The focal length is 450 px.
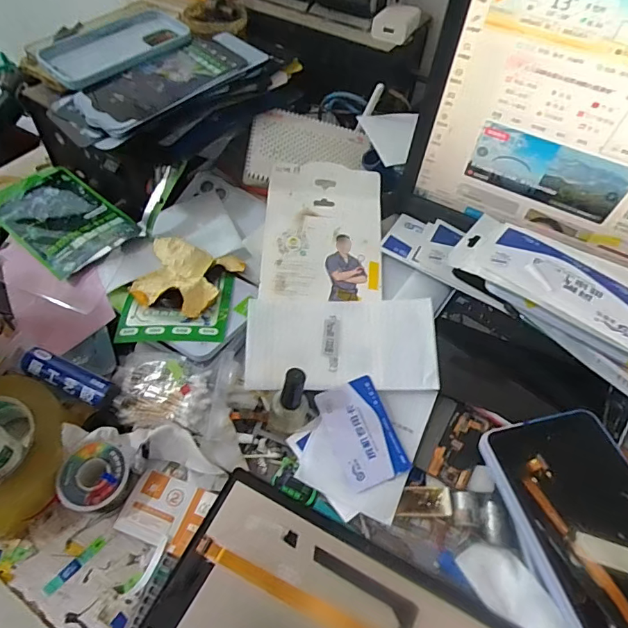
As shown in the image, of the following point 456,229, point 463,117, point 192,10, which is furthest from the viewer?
point 192,10

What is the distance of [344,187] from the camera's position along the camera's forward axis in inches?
18.98

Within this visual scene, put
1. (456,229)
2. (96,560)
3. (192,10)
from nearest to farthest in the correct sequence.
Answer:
(96,560)
(456,229)
(192,10)

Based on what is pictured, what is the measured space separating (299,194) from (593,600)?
0.41 metres

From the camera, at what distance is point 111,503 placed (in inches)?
14.36

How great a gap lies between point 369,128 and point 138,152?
252 mm

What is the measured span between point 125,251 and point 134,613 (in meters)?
0.31

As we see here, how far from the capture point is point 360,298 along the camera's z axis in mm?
437

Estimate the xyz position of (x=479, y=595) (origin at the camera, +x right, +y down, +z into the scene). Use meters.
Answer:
(0.121, 0.205, 0.340)

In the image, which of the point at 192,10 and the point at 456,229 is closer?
the point at 456,229

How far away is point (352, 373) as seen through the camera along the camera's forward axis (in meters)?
0.41

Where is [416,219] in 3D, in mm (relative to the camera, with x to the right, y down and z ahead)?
(113, -104, 503)

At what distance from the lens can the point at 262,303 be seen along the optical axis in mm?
427

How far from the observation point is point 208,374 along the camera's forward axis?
0.40 m

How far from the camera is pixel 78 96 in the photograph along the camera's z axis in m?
0.44

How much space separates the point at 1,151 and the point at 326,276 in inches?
20.37

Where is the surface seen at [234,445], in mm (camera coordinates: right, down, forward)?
(-69, 113, 391)

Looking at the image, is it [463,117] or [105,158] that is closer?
[463,117]

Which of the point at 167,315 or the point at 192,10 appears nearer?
the point at 167,315

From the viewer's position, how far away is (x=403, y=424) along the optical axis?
39.6 cm

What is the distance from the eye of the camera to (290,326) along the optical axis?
420mm

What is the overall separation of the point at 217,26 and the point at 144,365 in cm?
41.4

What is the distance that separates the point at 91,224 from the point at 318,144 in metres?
0.27
